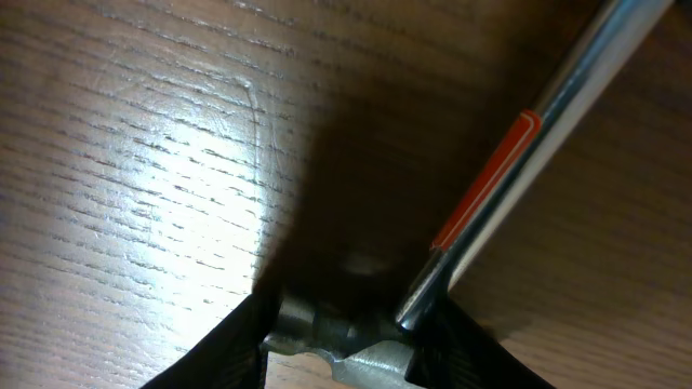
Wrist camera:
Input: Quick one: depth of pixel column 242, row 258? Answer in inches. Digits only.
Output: 3.6
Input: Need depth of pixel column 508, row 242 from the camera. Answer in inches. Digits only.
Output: 3.5
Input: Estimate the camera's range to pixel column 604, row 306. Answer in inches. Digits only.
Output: 3.8
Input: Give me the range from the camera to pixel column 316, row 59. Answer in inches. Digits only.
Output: 2.8
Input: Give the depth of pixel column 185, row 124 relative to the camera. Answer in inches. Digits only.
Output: 3.0
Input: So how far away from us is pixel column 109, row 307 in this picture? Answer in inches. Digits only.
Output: 3.9
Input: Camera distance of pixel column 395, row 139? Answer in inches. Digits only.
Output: 3.1
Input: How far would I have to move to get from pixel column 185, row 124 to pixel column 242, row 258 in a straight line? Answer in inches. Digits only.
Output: 1.4
